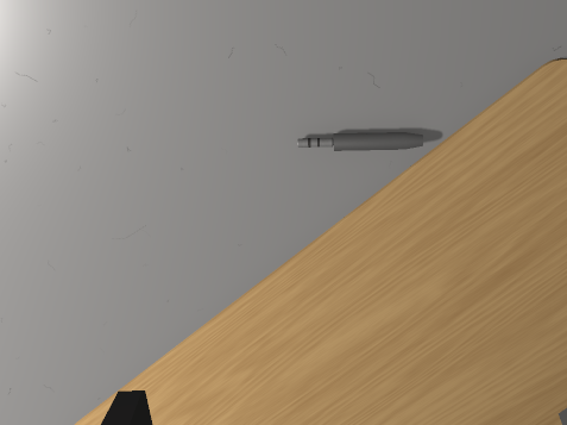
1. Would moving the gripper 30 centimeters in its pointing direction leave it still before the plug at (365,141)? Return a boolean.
False
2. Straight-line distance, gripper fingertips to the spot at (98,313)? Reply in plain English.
The gap from the gripper tips to the spot at (98,313) is around 8.3 inches.
